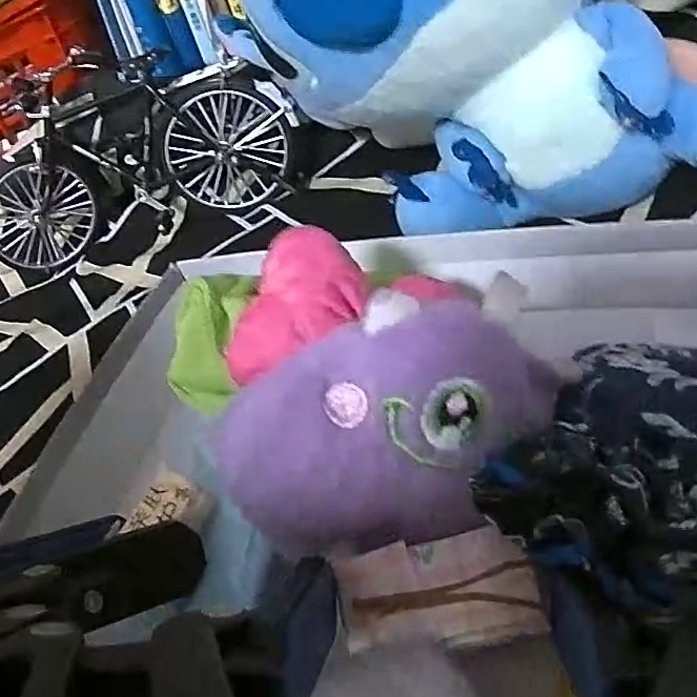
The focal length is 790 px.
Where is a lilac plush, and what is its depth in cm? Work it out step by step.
Pixel: (355, 444)
Edge pixels: (259, 529), (517, 344)
Span in the image = sqrt((517 - 259)**2 + (529 - 344)**2) = 317 px
Real span ~ 6.6 cm
Distance = focal length * real span / span in the image = 790 * 6.6 / 317 = 16.4 cm
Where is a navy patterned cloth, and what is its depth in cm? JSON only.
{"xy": [671, 472], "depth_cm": 13.8}
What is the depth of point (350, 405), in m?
0.15
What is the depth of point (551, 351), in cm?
22.9
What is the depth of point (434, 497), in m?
0.15
